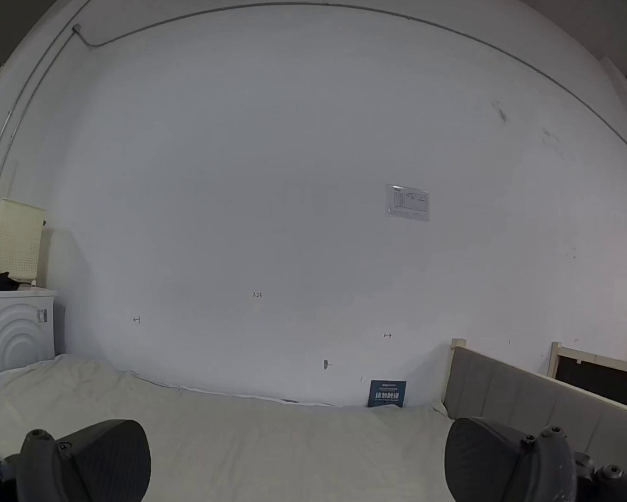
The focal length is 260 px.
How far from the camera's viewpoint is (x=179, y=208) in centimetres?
122.7

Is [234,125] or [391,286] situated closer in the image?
[391,286]

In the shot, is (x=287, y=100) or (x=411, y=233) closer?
(x=411, y=233)

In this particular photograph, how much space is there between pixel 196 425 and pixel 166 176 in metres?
1.207

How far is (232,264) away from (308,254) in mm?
354

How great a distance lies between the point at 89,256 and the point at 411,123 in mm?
1986

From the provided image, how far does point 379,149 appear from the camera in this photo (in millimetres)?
1293

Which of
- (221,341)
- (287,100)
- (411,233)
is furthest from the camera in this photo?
(287,100)

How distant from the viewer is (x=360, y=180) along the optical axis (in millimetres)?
1263

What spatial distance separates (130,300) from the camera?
1.146 metres

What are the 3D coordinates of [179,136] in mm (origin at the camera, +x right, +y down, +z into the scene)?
(-733, -669, 1293)

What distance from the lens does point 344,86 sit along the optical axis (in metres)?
1.355

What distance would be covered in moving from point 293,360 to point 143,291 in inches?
33.18

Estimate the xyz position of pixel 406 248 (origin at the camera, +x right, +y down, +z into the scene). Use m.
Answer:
(0.440, -0.018, 1.213)

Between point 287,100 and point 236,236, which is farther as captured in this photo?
point 287,100

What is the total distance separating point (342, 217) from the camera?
1.230 m

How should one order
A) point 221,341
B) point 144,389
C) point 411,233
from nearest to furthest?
point 144,389
point 221,341
point 411,233

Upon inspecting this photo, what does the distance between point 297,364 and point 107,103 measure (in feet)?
7.129

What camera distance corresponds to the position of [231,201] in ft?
4.051

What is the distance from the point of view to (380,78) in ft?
4.507

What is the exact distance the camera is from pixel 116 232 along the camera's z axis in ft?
3.958

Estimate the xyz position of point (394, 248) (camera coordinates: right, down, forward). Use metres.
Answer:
(0.381, -0.019, 1.212)

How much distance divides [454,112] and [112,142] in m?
2.122
